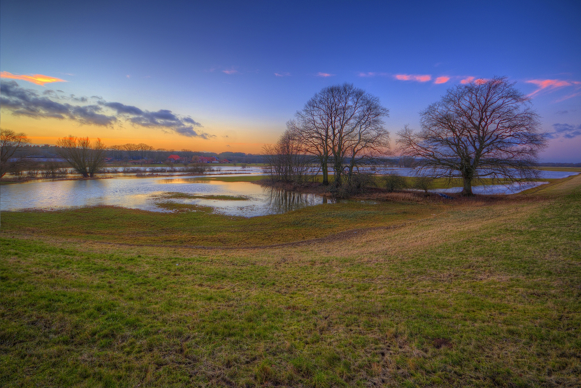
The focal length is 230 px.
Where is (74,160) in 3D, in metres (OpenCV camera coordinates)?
(-54.00, -8.31, 56.53)

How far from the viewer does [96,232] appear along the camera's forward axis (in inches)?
563

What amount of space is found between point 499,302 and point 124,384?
23.8 feet

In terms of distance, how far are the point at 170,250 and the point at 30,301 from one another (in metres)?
6.32

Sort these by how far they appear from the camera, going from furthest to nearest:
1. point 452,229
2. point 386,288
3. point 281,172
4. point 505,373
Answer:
point 281,172, point 452,229, point 386,288, point 505,373

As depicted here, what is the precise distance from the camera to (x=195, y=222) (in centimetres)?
1795

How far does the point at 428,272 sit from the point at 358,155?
31.5 m

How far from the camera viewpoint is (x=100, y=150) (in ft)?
198

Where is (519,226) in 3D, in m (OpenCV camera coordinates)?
(10.96, 1.54, 10.83)

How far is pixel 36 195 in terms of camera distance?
27.7 meters

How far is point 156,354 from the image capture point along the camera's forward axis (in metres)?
3.60

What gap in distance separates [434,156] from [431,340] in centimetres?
2896

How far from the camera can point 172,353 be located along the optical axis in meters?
3.66

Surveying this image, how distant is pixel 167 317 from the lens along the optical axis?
4652 mm

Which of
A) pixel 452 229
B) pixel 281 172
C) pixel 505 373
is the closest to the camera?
pixel 505 373

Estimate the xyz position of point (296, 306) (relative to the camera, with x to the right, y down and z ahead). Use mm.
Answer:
(156, 2720, 5441)

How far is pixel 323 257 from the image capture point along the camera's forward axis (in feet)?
32.2

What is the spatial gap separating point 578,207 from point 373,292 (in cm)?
1569

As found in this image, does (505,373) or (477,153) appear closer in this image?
(505,373)

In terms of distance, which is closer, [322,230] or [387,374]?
[387,374]

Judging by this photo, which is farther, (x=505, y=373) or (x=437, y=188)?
(x=437, y=188)

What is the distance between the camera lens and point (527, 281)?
19.5 ft

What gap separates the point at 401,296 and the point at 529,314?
232 centimetres
